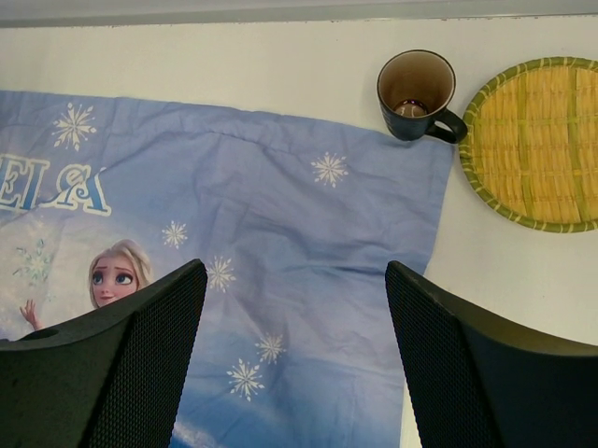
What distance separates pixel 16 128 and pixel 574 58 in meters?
0.711

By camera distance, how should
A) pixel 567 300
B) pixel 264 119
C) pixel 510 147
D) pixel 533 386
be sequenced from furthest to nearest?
pixel 264 119 > pixel 510 147 > pixel 567 300 > pixel 533 386

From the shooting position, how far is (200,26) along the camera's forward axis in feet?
1.616

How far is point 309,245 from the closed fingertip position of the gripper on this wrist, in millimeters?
257

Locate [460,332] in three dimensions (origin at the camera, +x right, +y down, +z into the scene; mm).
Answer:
(36, 24, 82)

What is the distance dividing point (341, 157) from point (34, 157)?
437 millimetres

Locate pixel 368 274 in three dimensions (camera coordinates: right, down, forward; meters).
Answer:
(0.072, 0.054, 0.387)

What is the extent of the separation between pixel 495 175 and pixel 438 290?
309 mm

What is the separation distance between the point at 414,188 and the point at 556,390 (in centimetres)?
35.5

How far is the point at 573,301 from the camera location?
0.343 m

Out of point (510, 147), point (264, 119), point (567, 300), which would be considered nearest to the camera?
point (567, 300)

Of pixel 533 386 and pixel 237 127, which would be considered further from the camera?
pixel 237 127

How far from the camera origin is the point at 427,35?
42.1cm

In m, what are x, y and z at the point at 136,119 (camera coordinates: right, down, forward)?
(-0.218, -0.139, 0.484)

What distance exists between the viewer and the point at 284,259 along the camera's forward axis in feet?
1.341

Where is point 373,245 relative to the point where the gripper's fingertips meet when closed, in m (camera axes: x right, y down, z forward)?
(0.080, 0.006, 0.242)

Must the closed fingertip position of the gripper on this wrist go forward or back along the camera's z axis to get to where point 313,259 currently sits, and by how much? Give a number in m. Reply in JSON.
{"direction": "forward", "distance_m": 0.253}

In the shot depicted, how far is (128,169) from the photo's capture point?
474 mm

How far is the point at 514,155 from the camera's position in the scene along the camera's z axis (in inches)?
14.64

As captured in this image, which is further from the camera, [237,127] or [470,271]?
[237,127]

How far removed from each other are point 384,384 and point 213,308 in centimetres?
19.9

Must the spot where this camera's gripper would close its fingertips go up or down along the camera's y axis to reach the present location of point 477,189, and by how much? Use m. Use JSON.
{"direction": "up", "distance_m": 0.053}

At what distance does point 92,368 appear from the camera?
70 millimetres

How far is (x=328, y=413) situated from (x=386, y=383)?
68 millimetres

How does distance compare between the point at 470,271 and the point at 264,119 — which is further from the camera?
the point at 264,119

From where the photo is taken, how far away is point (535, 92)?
0.373 m

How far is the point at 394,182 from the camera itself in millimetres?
397
